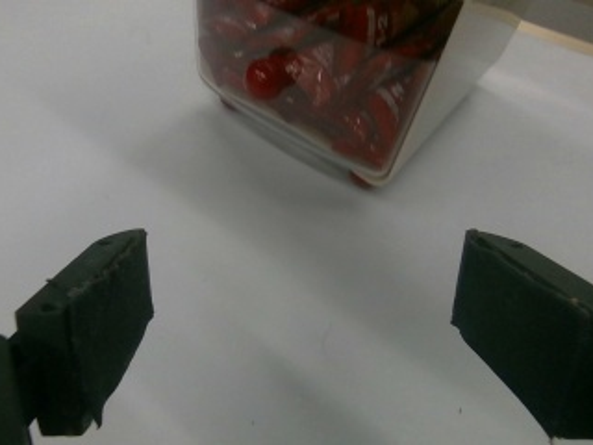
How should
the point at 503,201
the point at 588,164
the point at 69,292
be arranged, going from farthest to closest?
1. the point at 588,164
2. the point at 503,201
3. the point at 69,292

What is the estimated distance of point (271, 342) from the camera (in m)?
0.157

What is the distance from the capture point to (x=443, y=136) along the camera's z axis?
246 millimetres

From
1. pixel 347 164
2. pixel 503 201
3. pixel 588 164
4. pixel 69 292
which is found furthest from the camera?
pixel 588 164

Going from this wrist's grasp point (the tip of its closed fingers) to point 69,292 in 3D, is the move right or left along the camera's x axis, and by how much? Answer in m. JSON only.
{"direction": "left", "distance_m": 0.038}

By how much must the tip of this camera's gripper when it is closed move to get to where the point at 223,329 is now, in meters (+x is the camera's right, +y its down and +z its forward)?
(-0.029, 0.036, 0.045)

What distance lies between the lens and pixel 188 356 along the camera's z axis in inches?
5.86

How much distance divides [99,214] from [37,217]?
0.027 metres

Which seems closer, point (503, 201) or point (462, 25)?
point (462, 25)

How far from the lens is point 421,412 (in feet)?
0.491

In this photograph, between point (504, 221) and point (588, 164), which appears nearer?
point (504, 221)

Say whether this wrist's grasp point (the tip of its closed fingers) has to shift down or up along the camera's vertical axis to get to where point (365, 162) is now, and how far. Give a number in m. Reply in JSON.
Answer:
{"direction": "up", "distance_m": 0.034}

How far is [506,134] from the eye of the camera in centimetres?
25.5

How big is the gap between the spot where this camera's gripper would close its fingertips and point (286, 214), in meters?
0.083

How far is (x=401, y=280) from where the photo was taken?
182 millimetres

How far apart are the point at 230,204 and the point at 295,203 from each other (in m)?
0.032

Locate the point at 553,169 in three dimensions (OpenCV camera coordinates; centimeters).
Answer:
(14.6, -3.0, 24.1)

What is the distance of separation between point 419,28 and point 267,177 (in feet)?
0.323

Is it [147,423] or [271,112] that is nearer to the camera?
[147,423]

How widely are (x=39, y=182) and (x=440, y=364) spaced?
0.649 feet

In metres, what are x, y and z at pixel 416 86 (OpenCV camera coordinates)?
(0.044, -0.050, 0.153)

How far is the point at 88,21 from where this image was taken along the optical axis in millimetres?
282

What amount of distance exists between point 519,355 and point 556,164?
0.206 metres

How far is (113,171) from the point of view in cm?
19.7

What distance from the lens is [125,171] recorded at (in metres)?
0.198

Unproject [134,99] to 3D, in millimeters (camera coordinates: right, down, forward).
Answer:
(-97, -74, 233)

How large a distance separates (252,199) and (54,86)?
14.7 cm
